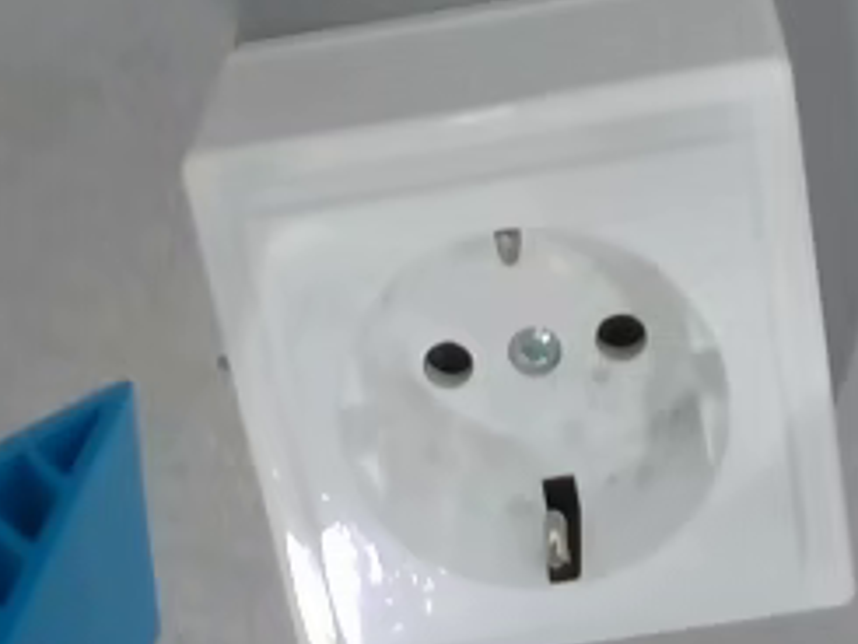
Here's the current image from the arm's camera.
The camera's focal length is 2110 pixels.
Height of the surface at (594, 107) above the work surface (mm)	42
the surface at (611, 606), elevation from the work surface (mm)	48
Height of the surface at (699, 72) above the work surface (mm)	41
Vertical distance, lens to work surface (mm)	247
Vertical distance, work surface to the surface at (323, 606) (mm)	46
